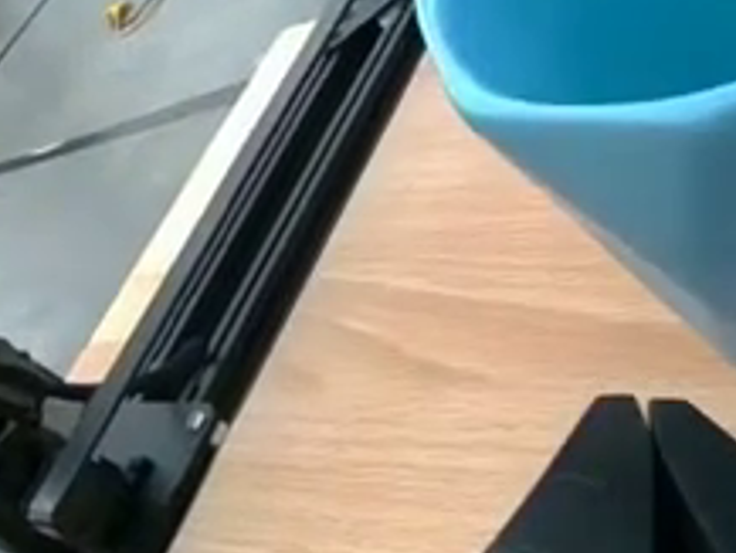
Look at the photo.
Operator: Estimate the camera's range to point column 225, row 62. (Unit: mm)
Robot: about 3229mm
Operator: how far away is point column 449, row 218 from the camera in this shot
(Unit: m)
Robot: about 0.270m
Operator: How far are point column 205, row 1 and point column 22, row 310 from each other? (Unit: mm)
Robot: about 1209mm
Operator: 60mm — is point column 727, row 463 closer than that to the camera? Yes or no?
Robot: no
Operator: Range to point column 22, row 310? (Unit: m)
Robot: about 3.080m
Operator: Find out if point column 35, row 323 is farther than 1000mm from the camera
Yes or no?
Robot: yes
